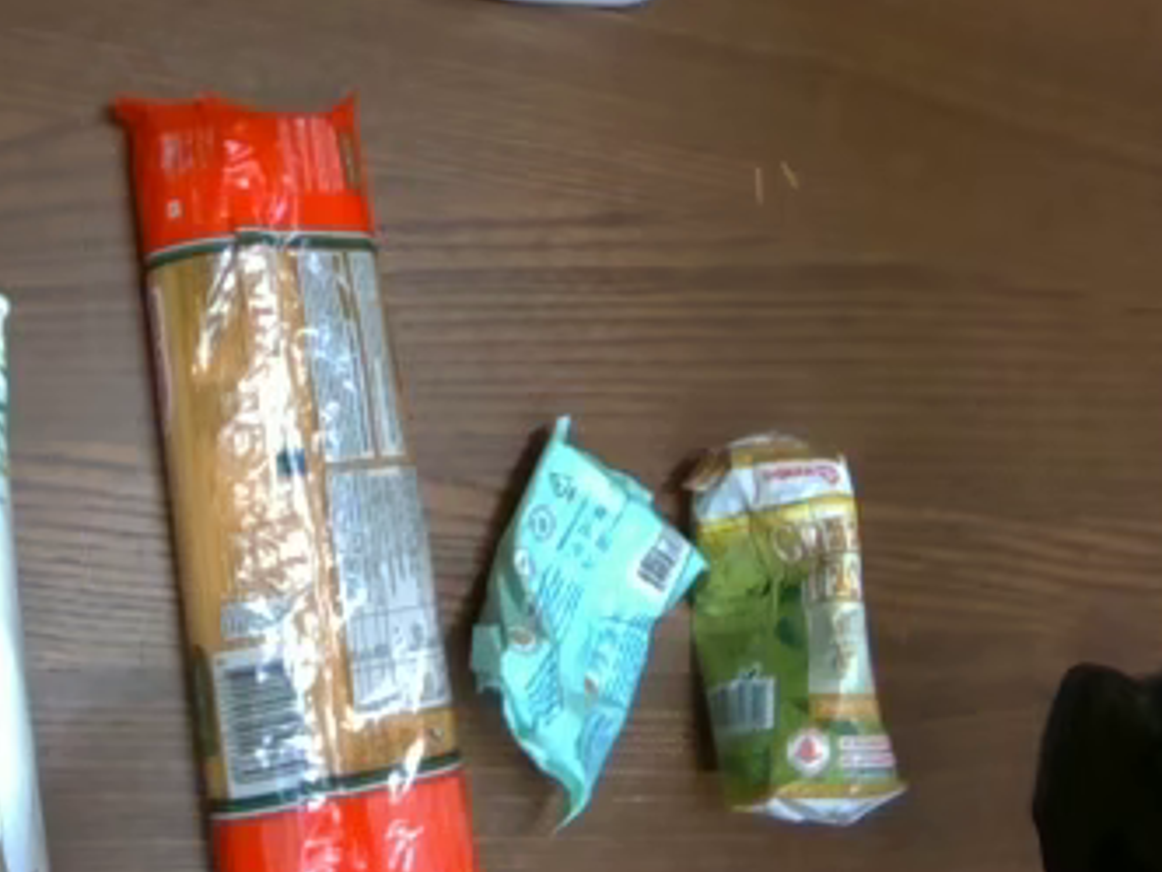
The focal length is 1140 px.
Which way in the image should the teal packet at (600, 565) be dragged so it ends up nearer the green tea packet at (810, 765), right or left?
Right
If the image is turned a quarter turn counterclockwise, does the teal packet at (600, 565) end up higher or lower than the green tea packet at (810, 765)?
Lower
